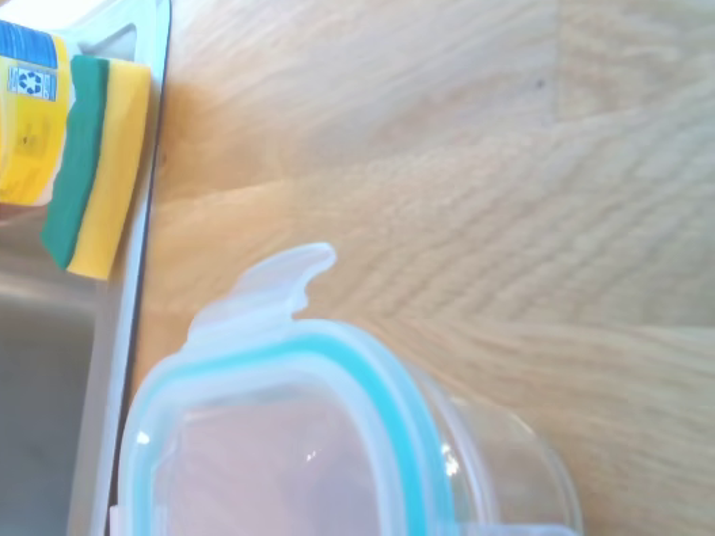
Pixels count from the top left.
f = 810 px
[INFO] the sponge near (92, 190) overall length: 106 millimetres
